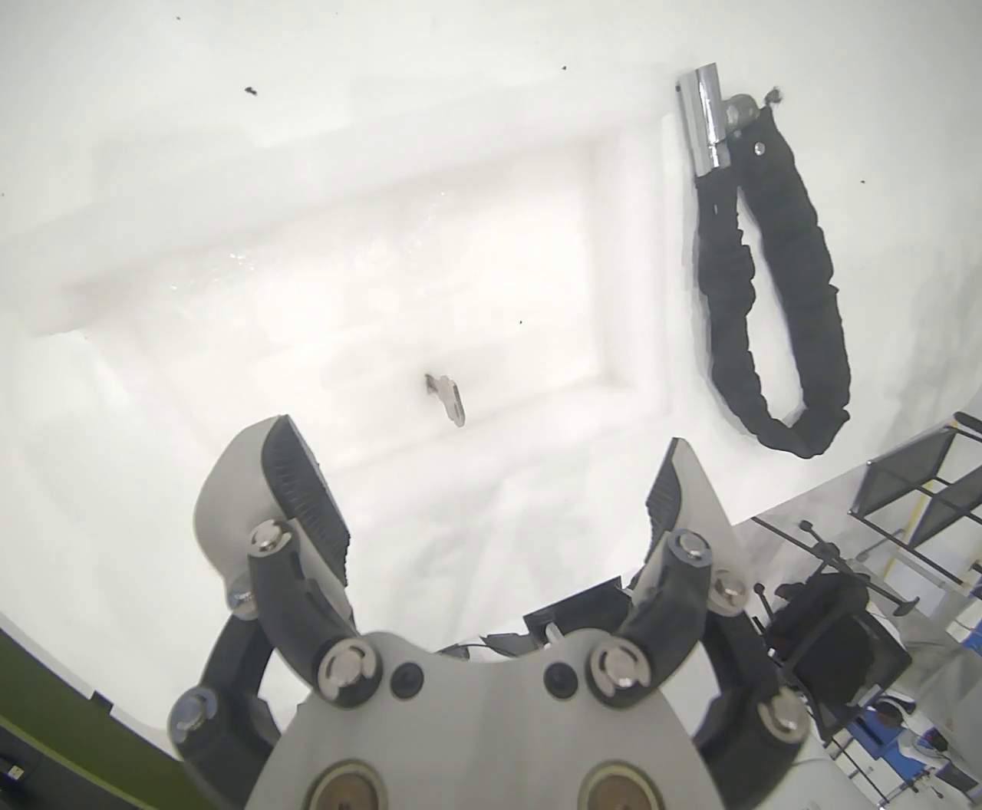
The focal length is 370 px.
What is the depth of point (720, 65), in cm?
18.0
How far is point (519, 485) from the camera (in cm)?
26.1
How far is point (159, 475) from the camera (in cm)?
17.9
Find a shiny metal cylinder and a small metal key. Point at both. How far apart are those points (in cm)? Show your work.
Shiny metal cylinder: at (706, 123), depth ≈ 17.7 cm
Small metal key: at (449, 396), depth ≈ 19.4 cm
Offset in the image plane ≈ 19.3 cm
Depth offset = 19.4 − 17.7 = 1.7 cm
Total distance = √(offset in the image plane² + depth offset²) = √(19.3² + 1.7²) = 19.4 cm
